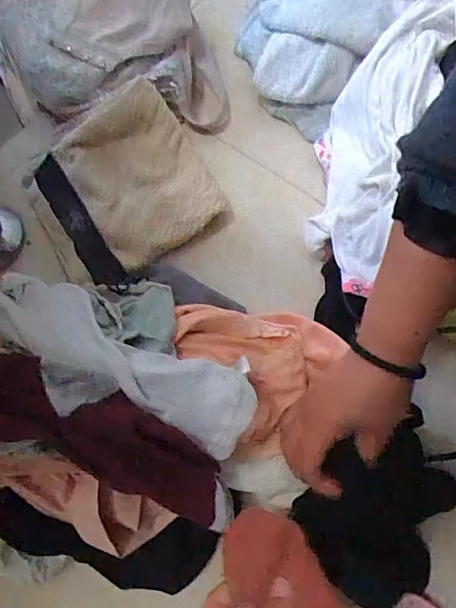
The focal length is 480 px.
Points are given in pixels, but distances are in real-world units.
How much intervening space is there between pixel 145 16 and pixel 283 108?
0.164 meters

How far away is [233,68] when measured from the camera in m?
0.544

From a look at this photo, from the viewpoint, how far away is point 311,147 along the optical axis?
49.0 centimetres

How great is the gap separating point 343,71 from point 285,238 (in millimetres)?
180

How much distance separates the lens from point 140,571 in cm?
36.1

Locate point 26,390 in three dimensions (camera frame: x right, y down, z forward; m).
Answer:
(-0.114, 0.049, 0.270)

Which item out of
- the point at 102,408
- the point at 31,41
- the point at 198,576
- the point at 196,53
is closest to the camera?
the point at 102,408

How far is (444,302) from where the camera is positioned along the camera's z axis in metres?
0.297

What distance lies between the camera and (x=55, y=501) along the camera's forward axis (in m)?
0.313

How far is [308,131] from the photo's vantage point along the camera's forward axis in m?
0.509

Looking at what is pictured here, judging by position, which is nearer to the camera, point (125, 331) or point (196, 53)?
point (125, 331)

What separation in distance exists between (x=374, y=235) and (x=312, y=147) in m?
0.138

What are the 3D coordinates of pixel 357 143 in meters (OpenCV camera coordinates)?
(0.118, -0.147, 0.434)

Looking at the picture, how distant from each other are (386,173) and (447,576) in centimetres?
35.1

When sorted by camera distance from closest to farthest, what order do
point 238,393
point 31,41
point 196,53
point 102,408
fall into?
point 102,408 → point 238,393 → point 31,41 → point 196,53

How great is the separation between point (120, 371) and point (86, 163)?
0.797 ft

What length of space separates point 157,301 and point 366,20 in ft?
1.183

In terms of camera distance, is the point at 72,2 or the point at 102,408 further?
the point at 72,2

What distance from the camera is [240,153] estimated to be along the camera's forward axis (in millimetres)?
503

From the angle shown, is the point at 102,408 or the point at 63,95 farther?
the point at 63,95

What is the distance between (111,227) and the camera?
0.443 metres

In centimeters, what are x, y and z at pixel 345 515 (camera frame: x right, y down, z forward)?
(9.0, 16.2, 36.4)

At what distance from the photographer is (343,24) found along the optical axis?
48.3 centimetres
